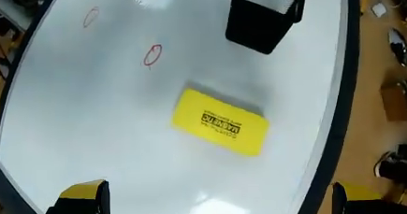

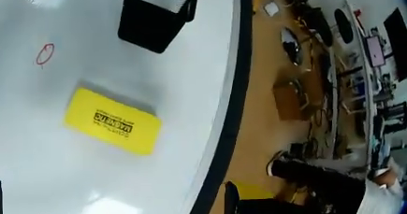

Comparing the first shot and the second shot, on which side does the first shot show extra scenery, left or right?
left

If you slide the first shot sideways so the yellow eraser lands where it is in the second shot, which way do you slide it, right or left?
left

